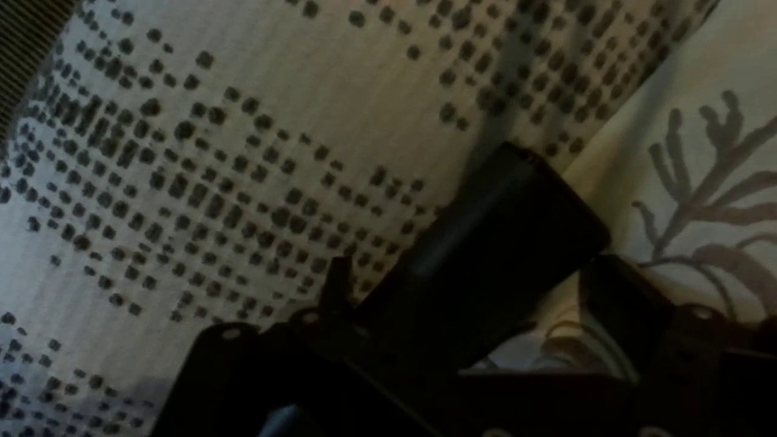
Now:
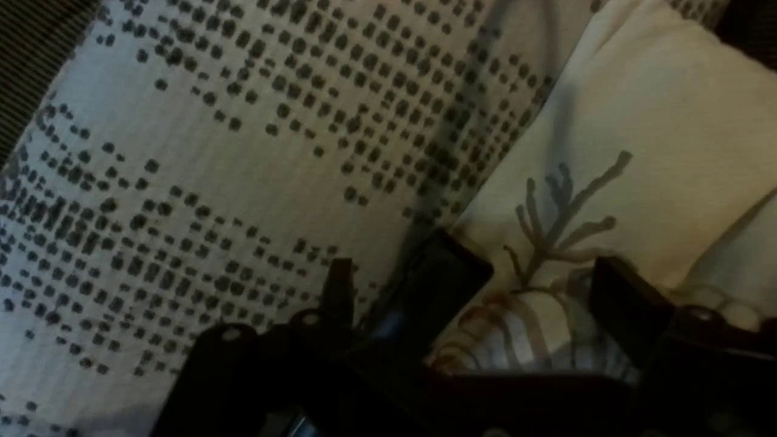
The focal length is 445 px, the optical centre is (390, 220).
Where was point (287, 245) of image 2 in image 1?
[363, 174]
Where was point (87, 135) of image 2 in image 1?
[130, 20]
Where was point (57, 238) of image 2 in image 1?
[90, 145]
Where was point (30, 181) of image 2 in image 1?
[63, 76]
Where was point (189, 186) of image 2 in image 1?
[248, 87]
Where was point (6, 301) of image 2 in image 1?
[31, 219]
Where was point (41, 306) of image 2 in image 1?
[69, 227]
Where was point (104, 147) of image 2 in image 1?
[150, 34]
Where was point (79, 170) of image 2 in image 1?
[118, 63]
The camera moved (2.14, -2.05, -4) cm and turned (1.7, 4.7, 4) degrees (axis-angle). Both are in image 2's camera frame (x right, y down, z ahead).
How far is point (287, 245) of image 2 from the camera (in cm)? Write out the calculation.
Same point in image 1: (363, 174)
Lens distortion: small
Corrected for the turn = (363, 174) rotated by (-1.7, -4.7, -4) degrees = (324, 190)
Disparity in y = 190 - 245 = -55 px
Pixels from centre = 190 - 220 = -30 px
Depth = (focal length * move down - pixels from centre * move ahead) / disparity = (445 * (-2.05) - (-30) * (-4)) / (-55) = (-912.25 - 120) / (-55) = -1032.25 / (-55) = 18.8 cm
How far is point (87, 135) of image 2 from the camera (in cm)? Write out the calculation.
Same point in image 1: (130, 20)
Lens distortion: small
Corrected for the turn = (130, 20) rotated by (-1.7, -4.7, -4) degrees = (68, 46)
Disparity in y = 46 - 135 = -89 px
Pixels from centre = 46 - 220 = -174 px
Depth = (focal length * move down - pixels from centre * move ahead) / disparity = (445 * (-2.05) - (-174) * (-4)) / (-89) = (-912.25 - 696) / (-89) = -1608.25 / (-89) = 18.1 cm
